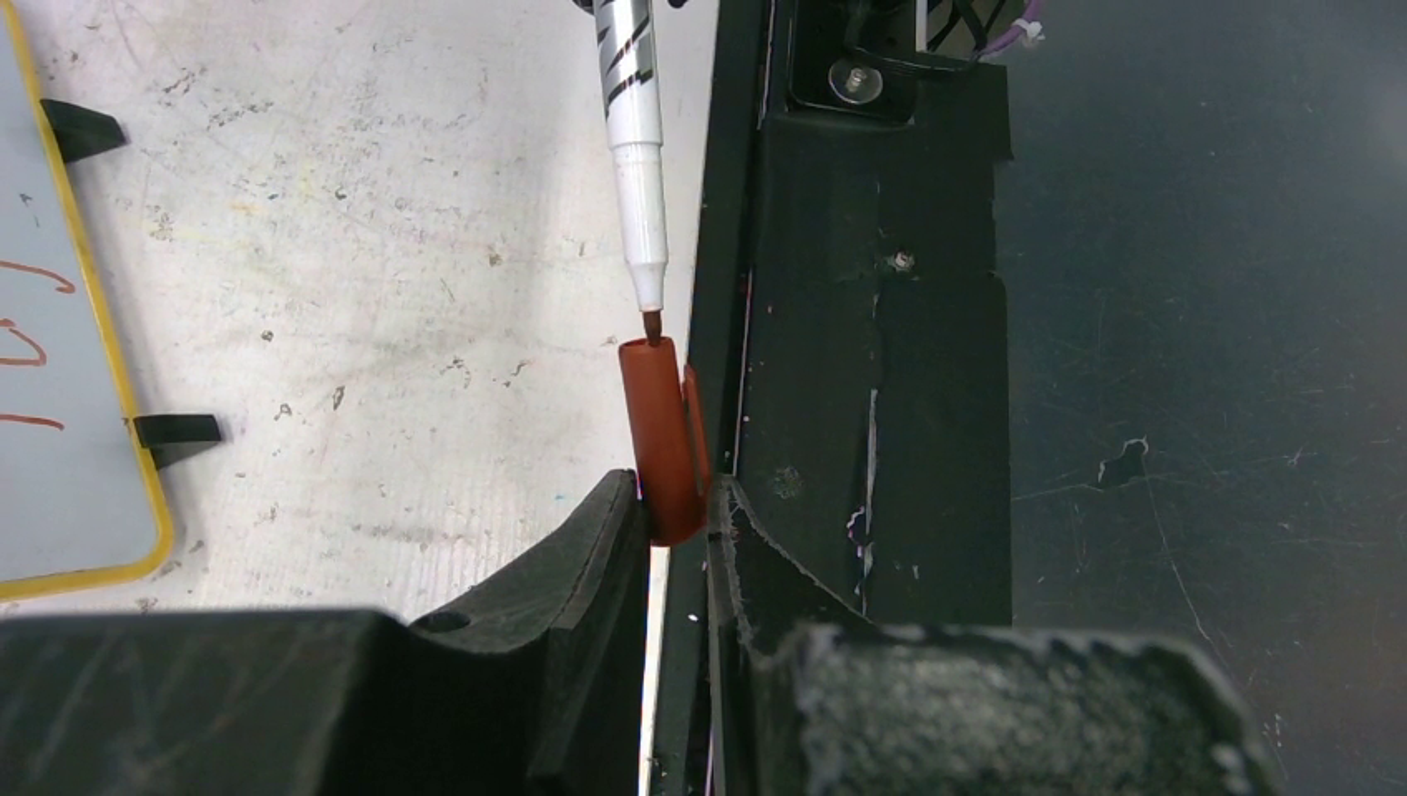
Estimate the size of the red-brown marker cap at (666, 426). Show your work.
Real size ≈ 3.8 cm
Edge pixels: (653, 345), (684, 539)
Size in the image = √((684 - 653)² + (539 - 345)²) = 196 px
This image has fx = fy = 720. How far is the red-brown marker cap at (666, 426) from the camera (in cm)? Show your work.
Depth = focal length × real size / size in the image = 720 × 3.8 / 196 = 14.0 cm
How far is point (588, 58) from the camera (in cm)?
38.2
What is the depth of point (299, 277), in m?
0.335
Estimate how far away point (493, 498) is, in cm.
32.0
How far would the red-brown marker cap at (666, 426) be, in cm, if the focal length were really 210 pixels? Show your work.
Depth = focal length × real size / size in the image = 210 × 3.8 / 196 = 4.1 cm
